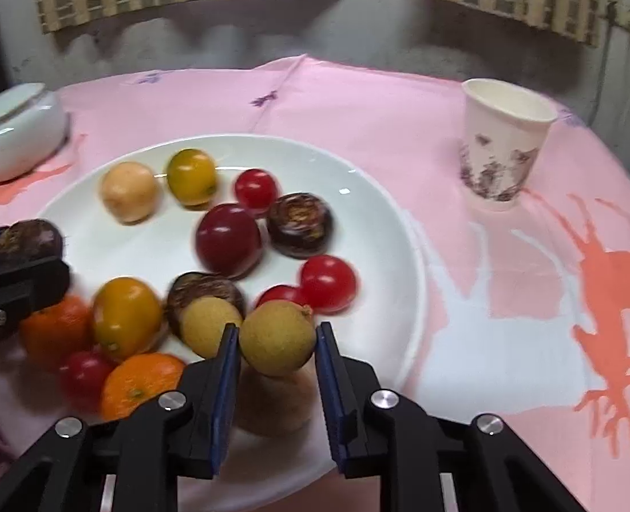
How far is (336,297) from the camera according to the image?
0.166 meters

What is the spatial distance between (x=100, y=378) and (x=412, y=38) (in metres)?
0.897

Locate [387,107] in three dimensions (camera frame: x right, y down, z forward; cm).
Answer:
(7.7, -15.1, 33.5)

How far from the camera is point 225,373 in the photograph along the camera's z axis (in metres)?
0.092

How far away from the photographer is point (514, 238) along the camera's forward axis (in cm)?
21.7

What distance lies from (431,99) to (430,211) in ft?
0.622

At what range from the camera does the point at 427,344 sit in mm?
171

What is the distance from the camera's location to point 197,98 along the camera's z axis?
36.7cm

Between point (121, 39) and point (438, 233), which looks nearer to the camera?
point (438, 233)

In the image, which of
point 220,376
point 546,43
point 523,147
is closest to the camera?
point 220,376

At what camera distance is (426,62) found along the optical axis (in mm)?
755

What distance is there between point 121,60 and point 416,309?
1119 millimetres

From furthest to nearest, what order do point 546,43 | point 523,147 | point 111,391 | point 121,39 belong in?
point 121,39 → point 546,43 → point 523,147 → point 111,391

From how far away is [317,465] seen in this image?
10.5cm

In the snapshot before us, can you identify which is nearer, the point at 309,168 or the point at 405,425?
the point at 405,425

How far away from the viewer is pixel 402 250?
182mm

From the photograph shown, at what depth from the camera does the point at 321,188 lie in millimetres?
230

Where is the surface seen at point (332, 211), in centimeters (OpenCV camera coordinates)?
(1.0, -2.6, 20.8)

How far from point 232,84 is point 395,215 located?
31.2 cm

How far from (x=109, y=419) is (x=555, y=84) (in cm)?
106.4

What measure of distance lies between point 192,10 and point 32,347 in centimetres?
93.8

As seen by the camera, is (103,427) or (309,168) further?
(309,168)

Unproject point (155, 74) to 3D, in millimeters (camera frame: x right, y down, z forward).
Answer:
(-235, -275, 441)
